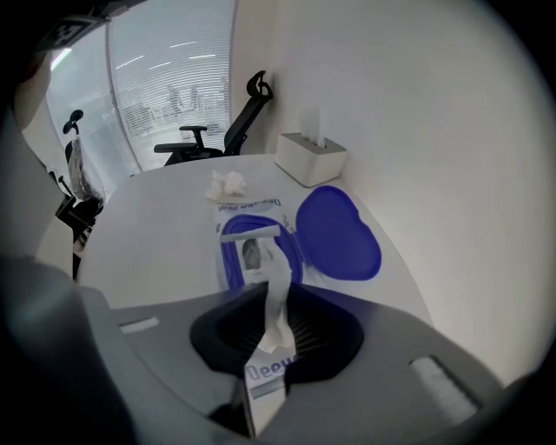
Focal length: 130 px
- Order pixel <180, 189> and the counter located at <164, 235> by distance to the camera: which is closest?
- the counter located at <164, 235>
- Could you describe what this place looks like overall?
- It looks like an office or meeting room, with a white table beside a plain pale wall. On the table are an open pack of wipes with a blue lid, a tissue box and a crumpled white tissue, and a gripper is in the foreground. Black office chairs stand around the table, near a large glass panel with blinds.
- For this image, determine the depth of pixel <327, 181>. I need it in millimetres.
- 281 mm
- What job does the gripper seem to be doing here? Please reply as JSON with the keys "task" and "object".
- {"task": "pulling a wipe out of an open pack", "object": "white wipe"}
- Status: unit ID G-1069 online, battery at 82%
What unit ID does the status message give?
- G-1069
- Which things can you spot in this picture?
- I can see a gripper, a wipes pack with an open blue lid, a white wipe, a tissue box, a crumpled tissue, a white table, office chairs and window blinds.
